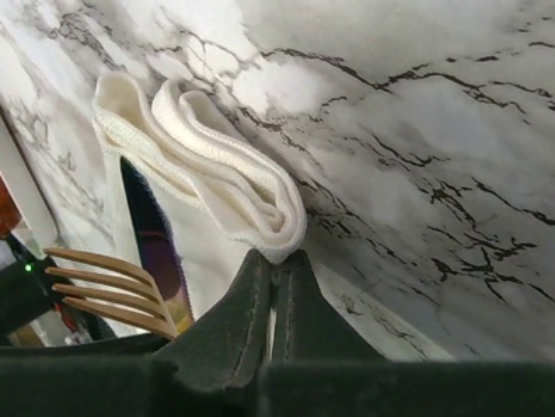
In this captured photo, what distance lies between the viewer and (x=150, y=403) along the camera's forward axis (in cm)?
4.0

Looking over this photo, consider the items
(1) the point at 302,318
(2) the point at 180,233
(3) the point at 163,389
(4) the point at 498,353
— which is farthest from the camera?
(2) the point at 180,233

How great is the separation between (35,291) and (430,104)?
536mm

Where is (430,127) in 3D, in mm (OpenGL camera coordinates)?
(28, 15, -99)

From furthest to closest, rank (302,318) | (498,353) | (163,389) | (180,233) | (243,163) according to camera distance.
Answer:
(180,233) > (243,163) > (498,353) > (302,318) > (163,389)

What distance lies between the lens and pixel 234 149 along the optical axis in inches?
5.69

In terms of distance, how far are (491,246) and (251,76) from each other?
0.226ft

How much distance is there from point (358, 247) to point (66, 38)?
0.152m

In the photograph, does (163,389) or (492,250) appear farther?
(492,250)

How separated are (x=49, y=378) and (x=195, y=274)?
0.561 feet

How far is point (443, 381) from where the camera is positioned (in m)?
0.033

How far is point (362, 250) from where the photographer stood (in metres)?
0.136

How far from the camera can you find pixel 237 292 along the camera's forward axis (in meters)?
0.112

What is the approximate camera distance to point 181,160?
0.151 m

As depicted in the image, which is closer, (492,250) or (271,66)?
(492,250)

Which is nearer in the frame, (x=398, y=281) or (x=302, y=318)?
(x=302, y=318)

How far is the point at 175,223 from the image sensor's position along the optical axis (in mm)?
188

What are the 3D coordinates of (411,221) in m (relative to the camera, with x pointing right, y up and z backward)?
(0.029, -0.003, -0.117)

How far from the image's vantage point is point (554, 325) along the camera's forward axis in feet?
0.329

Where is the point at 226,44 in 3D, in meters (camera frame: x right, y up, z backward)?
(-0.013, 0.041, -0.136)

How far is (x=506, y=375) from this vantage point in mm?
33

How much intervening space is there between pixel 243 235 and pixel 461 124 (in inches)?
2.49

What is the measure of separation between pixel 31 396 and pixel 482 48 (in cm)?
7.7
